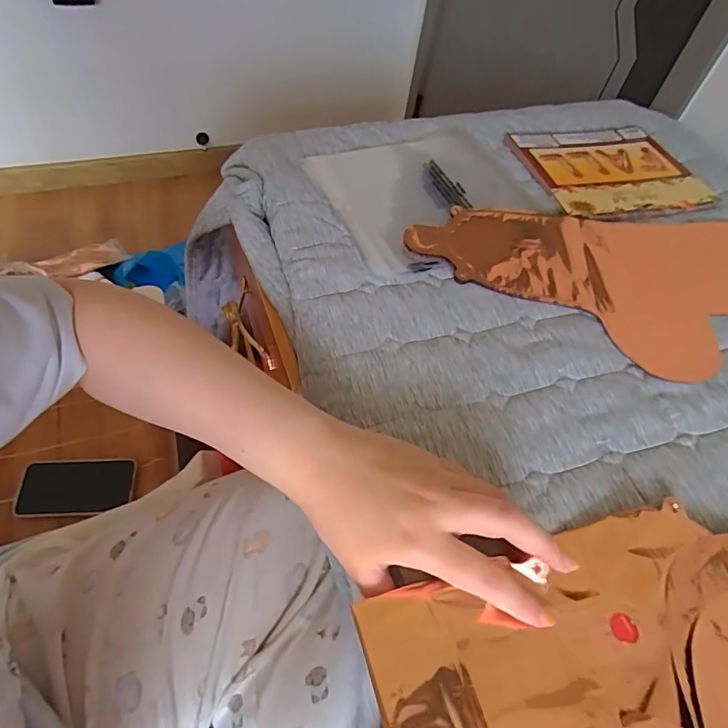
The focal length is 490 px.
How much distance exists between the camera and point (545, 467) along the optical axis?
367mm

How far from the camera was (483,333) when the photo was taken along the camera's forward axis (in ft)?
1.419

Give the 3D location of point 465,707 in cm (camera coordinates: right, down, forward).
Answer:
(5.1, 17.4, 26.5)

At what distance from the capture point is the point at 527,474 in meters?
0.362

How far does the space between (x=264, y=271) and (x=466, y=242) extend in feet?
0.653

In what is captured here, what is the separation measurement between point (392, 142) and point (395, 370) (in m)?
0.333

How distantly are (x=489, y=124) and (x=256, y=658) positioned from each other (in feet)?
2.126

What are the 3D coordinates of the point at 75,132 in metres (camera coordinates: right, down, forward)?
(-0.919, -0.737, 1.475)

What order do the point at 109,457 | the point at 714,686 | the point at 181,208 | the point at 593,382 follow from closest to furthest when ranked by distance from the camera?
the point at 714,686 → the point at 593,382 → the point at 109,457 → the point at 181,208

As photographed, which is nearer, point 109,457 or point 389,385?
point 389,385

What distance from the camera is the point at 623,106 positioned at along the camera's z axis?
26.86 inches

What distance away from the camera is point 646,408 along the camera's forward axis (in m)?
0.405

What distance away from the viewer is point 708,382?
16.69 inches

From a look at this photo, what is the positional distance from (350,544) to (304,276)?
0.797 ft

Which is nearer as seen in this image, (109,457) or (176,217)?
(109,457)

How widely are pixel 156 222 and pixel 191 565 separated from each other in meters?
1.463

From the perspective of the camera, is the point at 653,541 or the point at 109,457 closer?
the point at 653,541

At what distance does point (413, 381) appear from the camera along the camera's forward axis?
0.391m

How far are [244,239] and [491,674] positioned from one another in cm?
40.3

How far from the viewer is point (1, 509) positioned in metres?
0.618

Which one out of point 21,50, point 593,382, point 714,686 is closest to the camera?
point 714,686

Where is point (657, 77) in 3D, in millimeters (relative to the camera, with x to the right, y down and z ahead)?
(537, -529, 908)

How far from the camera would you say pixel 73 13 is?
1108 millimetres
